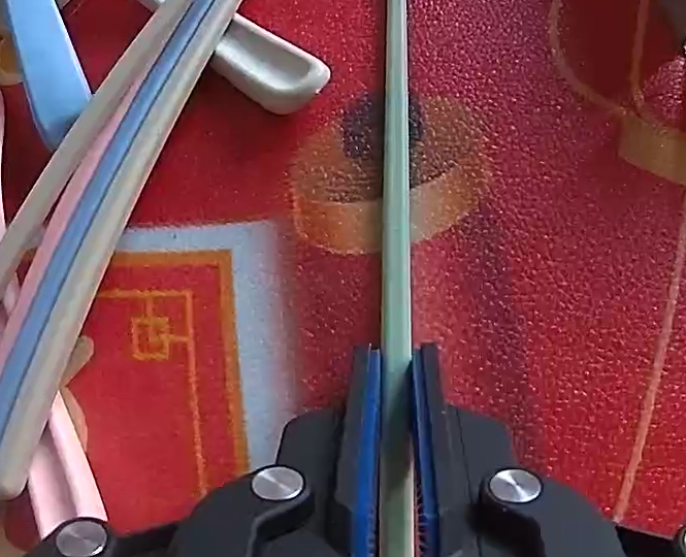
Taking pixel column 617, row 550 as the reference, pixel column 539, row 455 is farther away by 2.3 in.
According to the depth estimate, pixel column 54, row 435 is 5.3 in from the camera.
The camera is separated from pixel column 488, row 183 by 5.7 in.
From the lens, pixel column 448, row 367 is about 5.3 in away.
